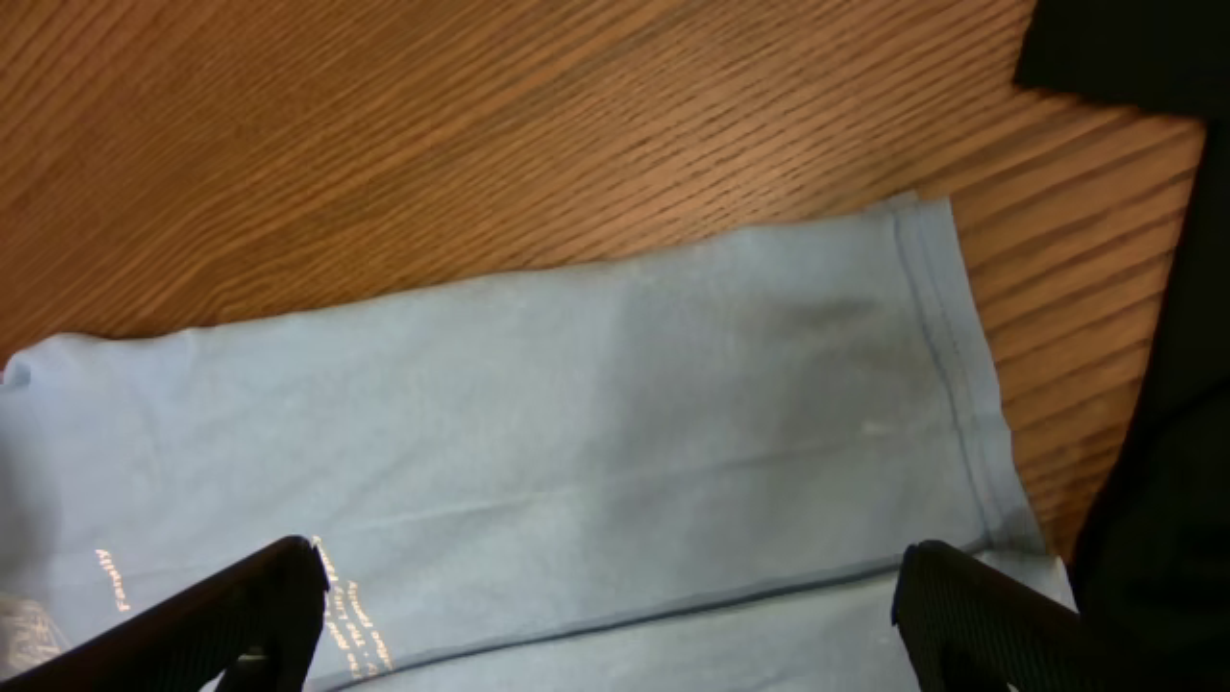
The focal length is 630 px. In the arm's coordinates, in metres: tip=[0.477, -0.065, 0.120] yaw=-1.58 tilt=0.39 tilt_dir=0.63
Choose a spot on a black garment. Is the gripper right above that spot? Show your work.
Black garment: at (1121, 50)
Spot straight below the gripper: (698, 403)
Error right in the picture ≈ 0.113 m
Error up in the picture ≈ 0.106 m
Picture right, in the arm's axes = (cos(yaw), sin(yaw)) = (cos(-1.58), sin(-1.58)) = (-0.009, -1.000)
Picture up, in the arm's axes = (-sin(yaw), cos(yaw)) = (1.000, -0.009)
Move = error right · picture right + error up · picture up = 0.113 · (-0.009, -1.000) + 0.106 · (1.000, -0.009) = (0.105, -0.114) m
Target = tip + move = (0.477, -0.065) + (0.105, -0.114) = (0.582, -0.179) m
Distance to move = √(0.105² + (-0.114)²) = 0.155 m
Lined up (within 0.02 m)? 0.155 ≥ 0.02, so no
